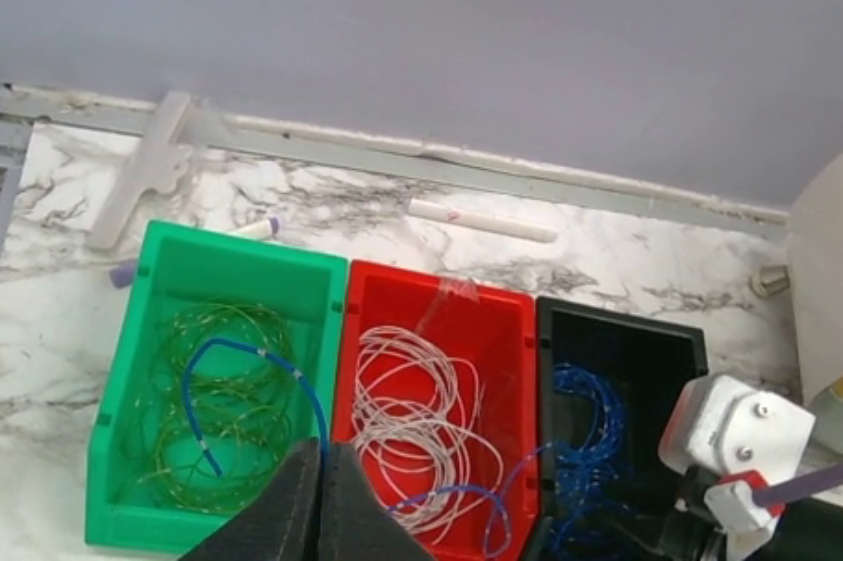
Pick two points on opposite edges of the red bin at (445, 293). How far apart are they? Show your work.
Physical span: about 11.9 cm
Edges: (335, 410), (535, 433)
Span in pixels = sqrt((535 - 335)^2 + (433 - 410)^2) = 201 px
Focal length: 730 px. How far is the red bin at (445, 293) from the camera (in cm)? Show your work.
Distance = focal length * physical span / span in pixels = 730 * 11.9 / 201 = 43.2 cm
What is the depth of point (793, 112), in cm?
55.4
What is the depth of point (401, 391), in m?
0.49
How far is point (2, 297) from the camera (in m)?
0.47
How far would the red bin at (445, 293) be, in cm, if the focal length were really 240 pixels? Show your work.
Distance = focal length * physical span / span in pixels = 240 * 11.9 / 201 = 14.2 cm
